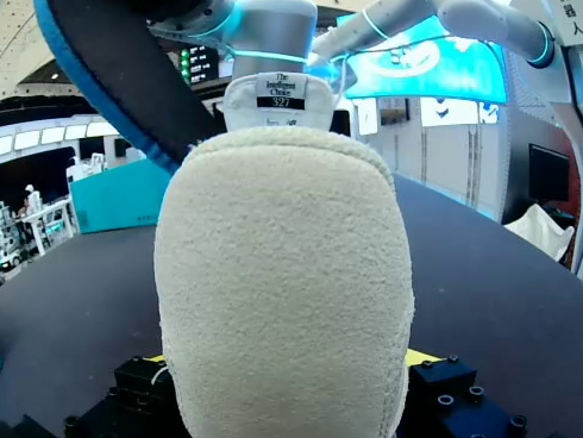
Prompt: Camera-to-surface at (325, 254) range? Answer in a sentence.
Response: The surface at (325, 254) sits about 4.4 cm away.

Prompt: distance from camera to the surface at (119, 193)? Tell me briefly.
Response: 45.3 cm, roughly.

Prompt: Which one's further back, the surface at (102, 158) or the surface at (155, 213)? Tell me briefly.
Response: Probably the surface at (102, 158).

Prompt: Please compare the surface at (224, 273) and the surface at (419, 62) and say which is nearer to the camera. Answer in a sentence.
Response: That's the surface at (224, 273).

